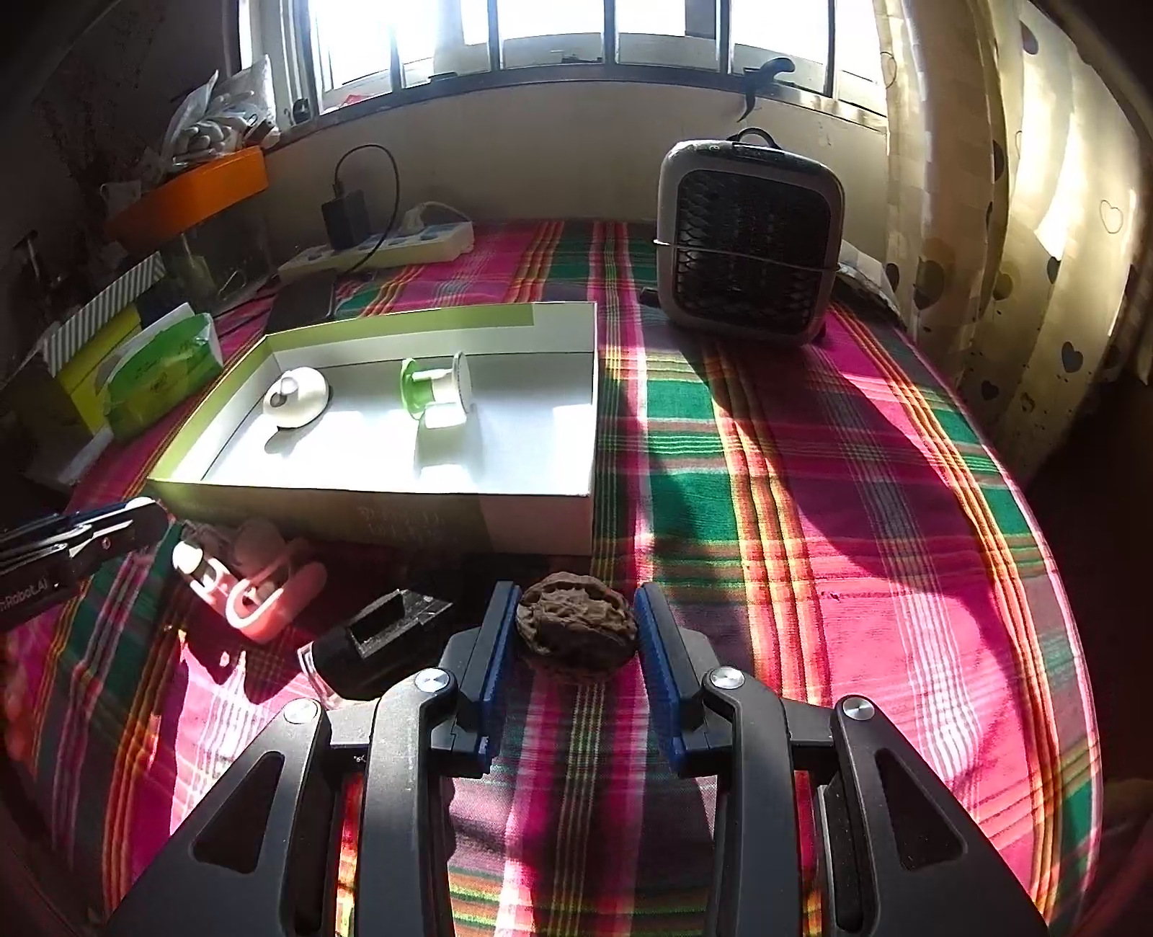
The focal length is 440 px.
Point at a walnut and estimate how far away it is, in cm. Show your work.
Position in the image: (577, 625)
Edges: (577, 574), (577, 675)
Apparent size = 675 - 574 = 101 px
Physical size: about 2.5 cm
Depth = focal length * physical size / apparent size = 440 * 2.5 / 101 = 10.9 cm
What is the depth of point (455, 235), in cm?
40.7
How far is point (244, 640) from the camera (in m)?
0.142
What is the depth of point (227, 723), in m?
0.117
